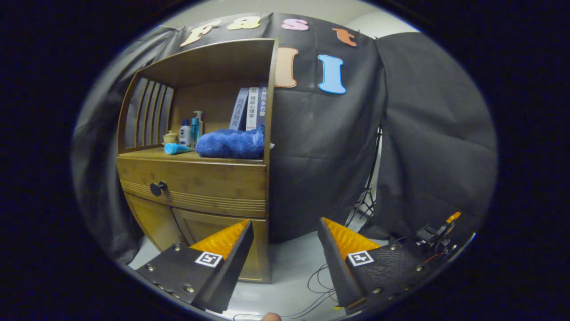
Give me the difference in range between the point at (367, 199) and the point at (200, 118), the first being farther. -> approximately 52.9 cm
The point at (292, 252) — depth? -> approximately 80.7 cm
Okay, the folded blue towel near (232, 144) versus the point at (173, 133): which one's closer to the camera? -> the folded blue towel near (232, 144)
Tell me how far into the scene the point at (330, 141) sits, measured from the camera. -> approximately 73.6 cm
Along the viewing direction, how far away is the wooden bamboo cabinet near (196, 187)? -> approximately 28.8 cm
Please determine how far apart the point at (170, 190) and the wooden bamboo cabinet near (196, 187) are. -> approximately 9.1 cm
